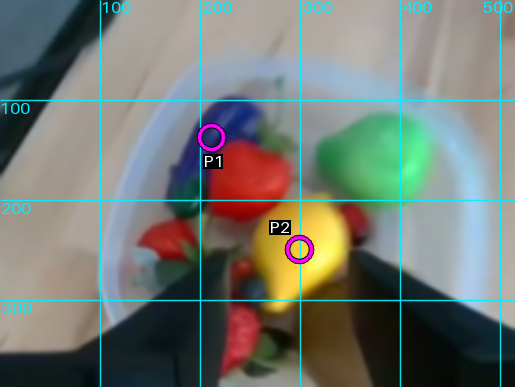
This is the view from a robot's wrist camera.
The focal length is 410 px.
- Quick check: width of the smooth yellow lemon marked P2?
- Approximately 4.3 centimetres.
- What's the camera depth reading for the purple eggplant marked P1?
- Approximately 20.7 centimetres.
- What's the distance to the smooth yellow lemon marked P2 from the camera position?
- Approximately 18.0 centimetres.
